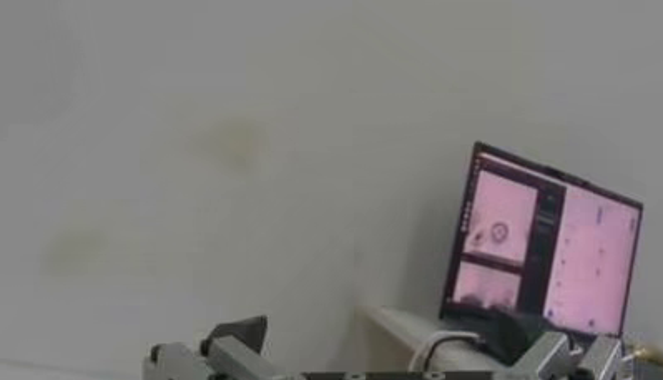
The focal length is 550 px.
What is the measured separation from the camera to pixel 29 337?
65.7 centimetres

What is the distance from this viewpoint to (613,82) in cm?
94.0

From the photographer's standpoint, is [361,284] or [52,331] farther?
[361,284]

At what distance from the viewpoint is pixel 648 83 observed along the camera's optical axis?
3.166 ft

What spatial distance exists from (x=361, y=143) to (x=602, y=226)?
408mm

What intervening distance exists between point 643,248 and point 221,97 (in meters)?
0.793

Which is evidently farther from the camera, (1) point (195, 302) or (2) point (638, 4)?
(2) point (638, 4)

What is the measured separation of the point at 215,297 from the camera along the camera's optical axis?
730 millimetres

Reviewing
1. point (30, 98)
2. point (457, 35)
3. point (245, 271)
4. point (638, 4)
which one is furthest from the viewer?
point (638, 4)

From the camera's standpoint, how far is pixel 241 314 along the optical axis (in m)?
0.742

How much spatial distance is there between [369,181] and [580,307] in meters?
0.382

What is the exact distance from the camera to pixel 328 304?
0.783m

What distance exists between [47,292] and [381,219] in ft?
1.454

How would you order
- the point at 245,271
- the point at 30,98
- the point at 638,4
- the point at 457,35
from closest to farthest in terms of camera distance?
the point at 30,98 < the point at 245,271 < the point at 457,35 < the point at 638,4

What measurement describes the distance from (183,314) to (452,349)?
0.346 meters

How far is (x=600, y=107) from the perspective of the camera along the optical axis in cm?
93.3

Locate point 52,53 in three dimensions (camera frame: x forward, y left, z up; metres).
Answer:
(0.658, 0.328, 0.160)

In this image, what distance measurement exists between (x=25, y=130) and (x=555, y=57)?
2.577 feet

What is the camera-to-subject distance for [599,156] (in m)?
0.935

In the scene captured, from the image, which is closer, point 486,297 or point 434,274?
point 486,297

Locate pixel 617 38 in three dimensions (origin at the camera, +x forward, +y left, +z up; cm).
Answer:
(93.7, -50.2, 26.5)

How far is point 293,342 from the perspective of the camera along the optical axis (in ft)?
2.518

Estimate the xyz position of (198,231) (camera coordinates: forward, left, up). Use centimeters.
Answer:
(72.1, 17.2, -5.4)
